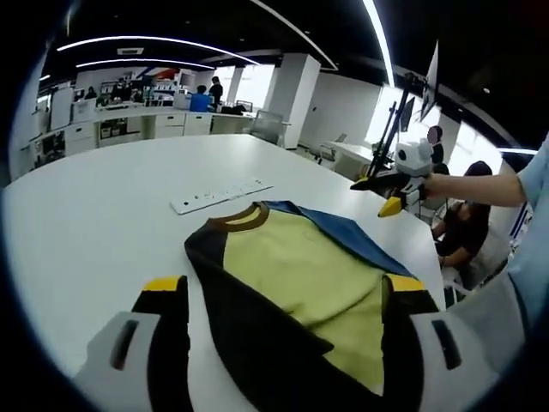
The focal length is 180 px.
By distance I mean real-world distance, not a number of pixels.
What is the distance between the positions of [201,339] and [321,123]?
5159mm

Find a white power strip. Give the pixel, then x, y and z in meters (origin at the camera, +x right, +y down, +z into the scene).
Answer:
(221, 195), at (-0.141, -0.015, 0.401)

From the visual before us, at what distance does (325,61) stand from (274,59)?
1701 millimetres

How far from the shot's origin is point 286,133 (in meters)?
3.962

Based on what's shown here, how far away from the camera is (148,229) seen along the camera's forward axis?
24.3cm

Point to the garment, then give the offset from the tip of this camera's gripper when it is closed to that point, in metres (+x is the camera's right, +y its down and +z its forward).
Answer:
(300,300), offset (0.025, 0.077, 0.084)

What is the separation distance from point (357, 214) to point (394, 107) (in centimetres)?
163.4

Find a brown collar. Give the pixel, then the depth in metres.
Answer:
(238,218), 0.343 metres

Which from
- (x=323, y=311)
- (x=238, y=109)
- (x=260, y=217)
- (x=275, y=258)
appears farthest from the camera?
(x=238, y=109)

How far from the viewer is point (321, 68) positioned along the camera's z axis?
157.26 inches

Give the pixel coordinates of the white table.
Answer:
(94, 215)

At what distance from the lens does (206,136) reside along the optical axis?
2.833ft

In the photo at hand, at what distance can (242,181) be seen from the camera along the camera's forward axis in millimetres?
491

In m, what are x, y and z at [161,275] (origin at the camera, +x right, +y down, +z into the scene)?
(-0.162, 0.098, 0.188)

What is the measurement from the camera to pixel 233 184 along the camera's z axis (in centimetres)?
46.2

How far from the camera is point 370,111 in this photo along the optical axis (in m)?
3.855

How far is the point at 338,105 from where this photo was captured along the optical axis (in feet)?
13.862

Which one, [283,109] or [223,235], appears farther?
[283,109]

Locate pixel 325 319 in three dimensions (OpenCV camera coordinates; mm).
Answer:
(53, 146, 186)

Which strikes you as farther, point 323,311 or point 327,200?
point 327,200

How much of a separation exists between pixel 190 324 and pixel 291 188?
0.449m
